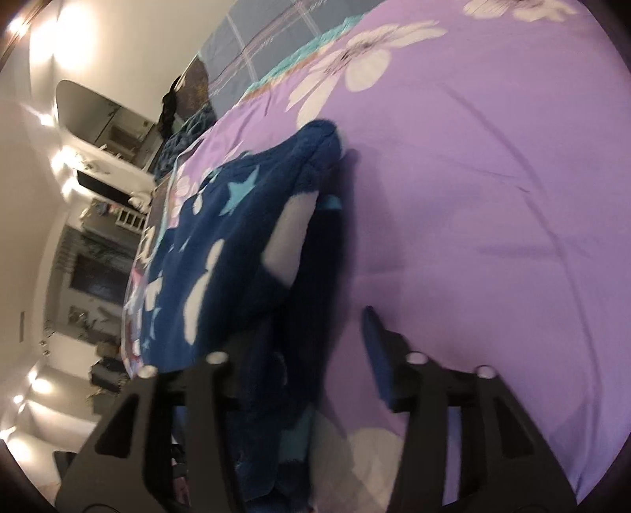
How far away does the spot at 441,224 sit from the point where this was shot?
99 mm

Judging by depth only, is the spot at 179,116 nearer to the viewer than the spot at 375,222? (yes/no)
no

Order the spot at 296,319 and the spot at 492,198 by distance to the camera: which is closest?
the spot at 492,198

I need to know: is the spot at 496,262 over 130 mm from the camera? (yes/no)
no

